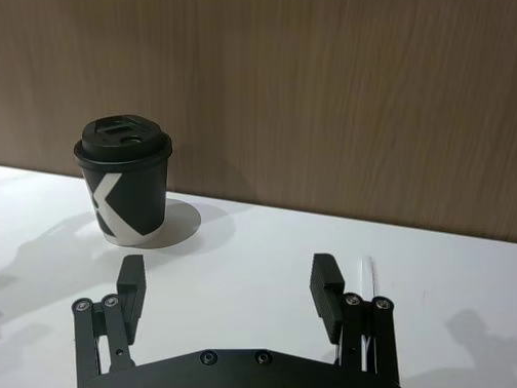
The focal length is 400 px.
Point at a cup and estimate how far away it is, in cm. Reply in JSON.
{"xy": [122, 152], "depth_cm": 34.3}
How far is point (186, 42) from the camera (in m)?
0.400
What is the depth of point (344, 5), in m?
0.340
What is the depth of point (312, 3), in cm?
34.7
